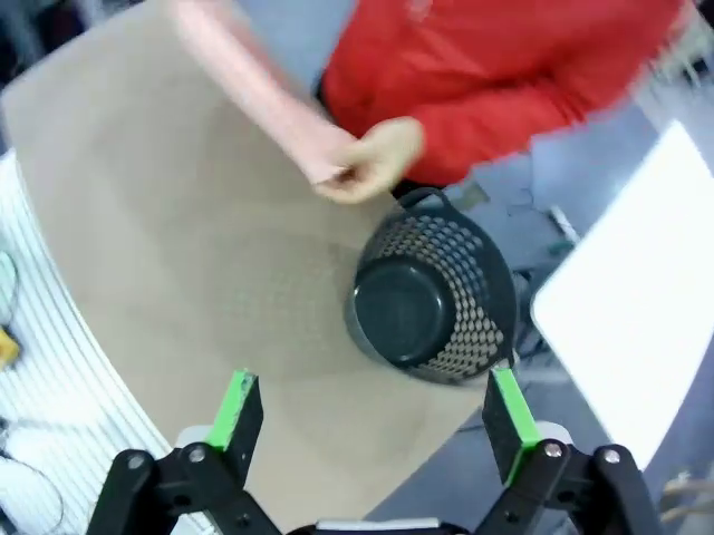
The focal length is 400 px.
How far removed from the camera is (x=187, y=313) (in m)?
0.639

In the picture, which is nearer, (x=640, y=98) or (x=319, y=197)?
(x=319, y=197)

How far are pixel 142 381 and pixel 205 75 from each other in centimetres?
61.8

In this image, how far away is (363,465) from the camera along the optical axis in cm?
64.9

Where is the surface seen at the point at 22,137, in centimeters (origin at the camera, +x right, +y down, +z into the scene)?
(-72.6, -29.7, 61.4)

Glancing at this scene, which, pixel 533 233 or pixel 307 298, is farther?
pixel 533 233

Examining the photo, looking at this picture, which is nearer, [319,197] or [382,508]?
[319,197]

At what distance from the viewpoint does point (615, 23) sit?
349mm

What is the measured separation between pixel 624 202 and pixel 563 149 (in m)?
1.364

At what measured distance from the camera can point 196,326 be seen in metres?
0.639

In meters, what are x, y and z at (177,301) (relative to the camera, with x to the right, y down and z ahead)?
(-0.308, 0.045, 0.640)

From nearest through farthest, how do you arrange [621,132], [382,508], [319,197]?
1. [319,197]
2. [382,508]
3. [621,132]

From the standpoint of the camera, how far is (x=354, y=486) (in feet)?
2.092

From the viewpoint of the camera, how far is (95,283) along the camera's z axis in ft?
1.995

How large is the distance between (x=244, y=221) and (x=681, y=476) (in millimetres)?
2850

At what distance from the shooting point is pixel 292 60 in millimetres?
1813

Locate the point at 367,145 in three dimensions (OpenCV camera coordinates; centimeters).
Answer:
(1.1, -15.3, 46.2)

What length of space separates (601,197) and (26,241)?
2678 mm

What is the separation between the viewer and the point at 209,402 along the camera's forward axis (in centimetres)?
61.6

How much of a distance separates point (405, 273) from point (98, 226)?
1.898ft

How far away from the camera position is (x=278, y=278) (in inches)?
27.10

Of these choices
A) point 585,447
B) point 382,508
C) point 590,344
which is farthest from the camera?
point 585,447

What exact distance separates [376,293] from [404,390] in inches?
7.14
